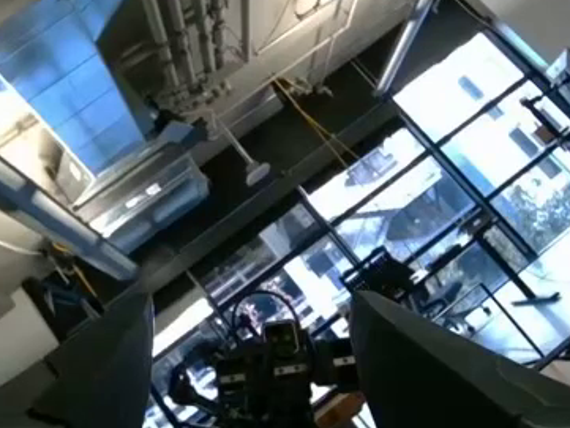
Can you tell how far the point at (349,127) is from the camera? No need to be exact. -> 4.8 meters.
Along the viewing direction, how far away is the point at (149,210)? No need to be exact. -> 4.7 meters.
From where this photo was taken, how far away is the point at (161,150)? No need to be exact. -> 4.0 meters.
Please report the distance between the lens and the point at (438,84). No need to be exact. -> 4.8 meters.
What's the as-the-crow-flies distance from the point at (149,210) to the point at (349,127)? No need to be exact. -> 2.0 meters.
